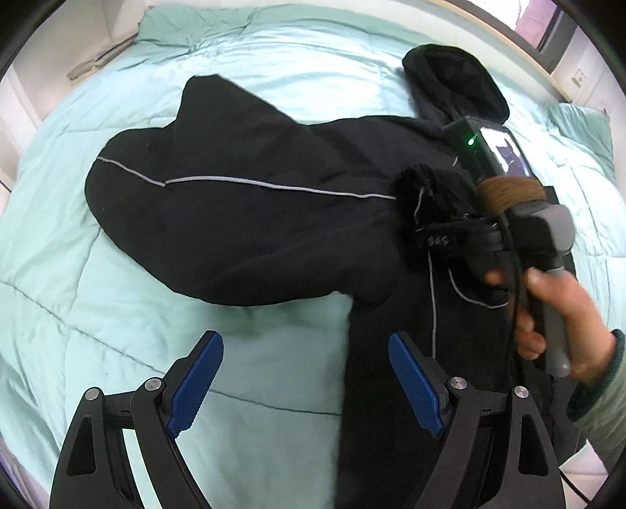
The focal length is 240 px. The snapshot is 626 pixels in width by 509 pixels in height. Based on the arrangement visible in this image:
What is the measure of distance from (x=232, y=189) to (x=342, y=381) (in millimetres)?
206

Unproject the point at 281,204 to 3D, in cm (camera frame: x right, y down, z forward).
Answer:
(-2.6, -6.1, 23.0)

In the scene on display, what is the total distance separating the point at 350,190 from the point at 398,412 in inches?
9.55

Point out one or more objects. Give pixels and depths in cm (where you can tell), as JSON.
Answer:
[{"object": "folded cloth", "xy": [98, 63]}, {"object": "mint-green duvet", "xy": [98, 313]}, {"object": "wooden window ledge", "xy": [509, 43]}, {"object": "black hooded jacket", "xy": [250, 219], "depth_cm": 21.6}]

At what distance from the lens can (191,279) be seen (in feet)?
0.682

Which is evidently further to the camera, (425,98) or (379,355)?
(425,98)

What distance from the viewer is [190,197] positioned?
0.647ft

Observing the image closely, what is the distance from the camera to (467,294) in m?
0.242

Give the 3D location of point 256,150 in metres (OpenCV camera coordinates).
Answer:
(-0.053, -0.120, 0.223)

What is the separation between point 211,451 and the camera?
173 millimetres

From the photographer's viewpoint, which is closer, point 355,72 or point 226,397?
point 226,397

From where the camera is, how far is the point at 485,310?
240 millimetres

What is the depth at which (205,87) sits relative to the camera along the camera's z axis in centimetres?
18.2

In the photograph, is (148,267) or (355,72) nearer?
(148,267)

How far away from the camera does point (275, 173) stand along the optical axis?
9.15 inches

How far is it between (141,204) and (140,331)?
137mm

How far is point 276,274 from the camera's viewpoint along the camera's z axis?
0.213 m

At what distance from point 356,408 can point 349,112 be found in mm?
386
